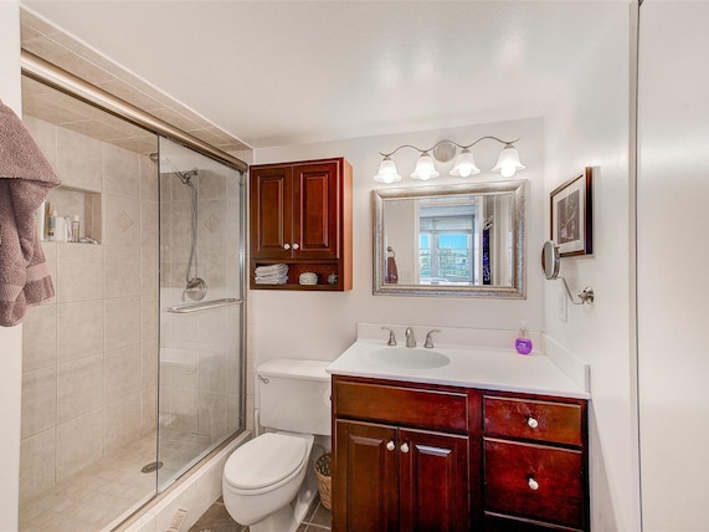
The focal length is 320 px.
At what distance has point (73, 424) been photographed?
78.7 inches

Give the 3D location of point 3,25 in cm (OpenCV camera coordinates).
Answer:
(-102, -70, 96)

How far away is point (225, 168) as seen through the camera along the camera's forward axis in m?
2.14

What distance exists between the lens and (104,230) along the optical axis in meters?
2.17

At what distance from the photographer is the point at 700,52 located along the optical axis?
28.1 inches

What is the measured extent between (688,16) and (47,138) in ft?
8.94

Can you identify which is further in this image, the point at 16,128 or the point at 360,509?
the point at 360,509

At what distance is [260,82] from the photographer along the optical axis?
1.51 m

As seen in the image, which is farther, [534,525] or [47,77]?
[534,525]

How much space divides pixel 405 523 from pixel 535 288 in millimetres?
1335

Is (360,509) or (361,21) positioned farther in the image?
(360,509)

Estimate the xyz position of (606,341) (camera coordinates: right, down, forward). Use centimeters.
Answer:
(88, 26, 112)

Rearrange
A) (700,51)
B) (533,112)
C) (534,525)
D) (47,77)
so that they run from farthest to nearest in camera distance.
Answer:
1. (533,112)
2. (534,525)
3. (47,77)
4. (700,51)

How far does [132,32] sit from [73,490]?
7.75ft

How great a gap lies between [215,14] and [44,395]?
2181mm

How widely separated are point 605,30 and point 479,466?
1.72 metres

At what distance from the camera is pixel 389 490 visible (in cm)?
147

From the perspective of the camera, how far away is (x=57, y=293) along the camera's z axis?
1.91 meters

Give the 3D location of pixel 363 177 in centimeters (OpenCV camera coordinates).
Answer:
(6, -57, 209)

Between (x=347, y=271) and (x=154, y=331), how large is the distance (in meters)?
1.62

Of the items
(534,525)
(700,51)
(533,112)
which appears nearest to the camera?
(700,51)

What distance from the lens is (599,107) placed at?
116 cm

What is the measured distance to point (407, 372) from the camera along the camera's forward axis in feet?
4.87
